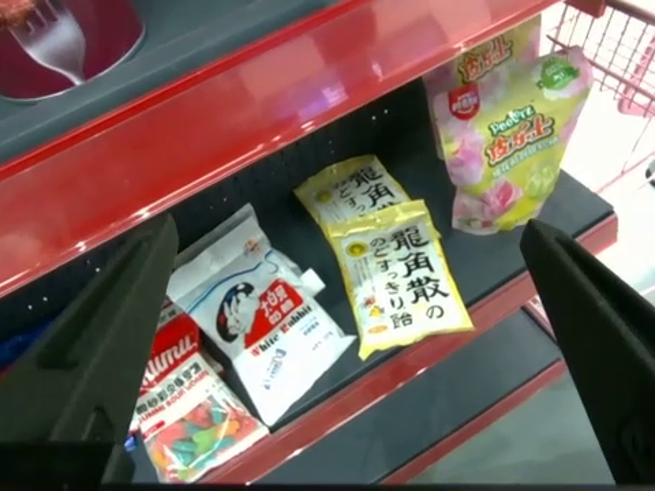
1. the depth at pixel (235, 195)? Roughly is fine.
63 cm
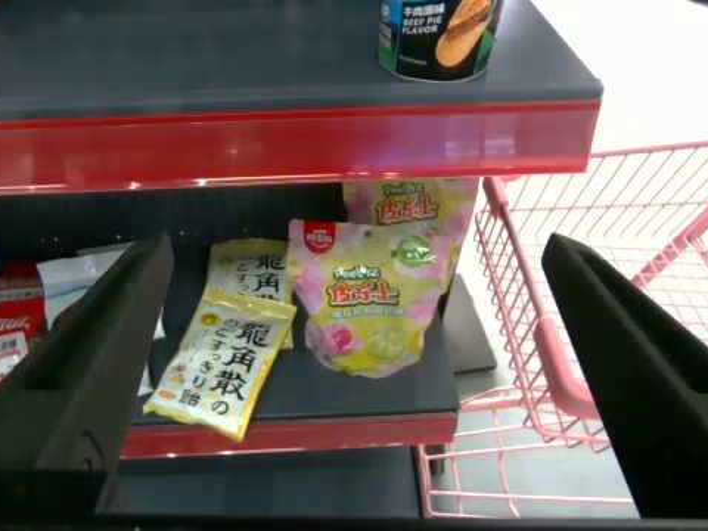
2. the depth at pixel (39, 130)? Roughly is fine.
25 cm
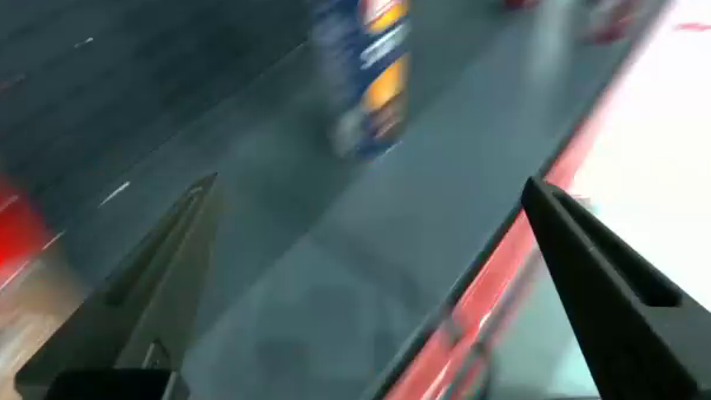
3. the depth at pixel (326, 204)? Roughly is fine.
38 cm
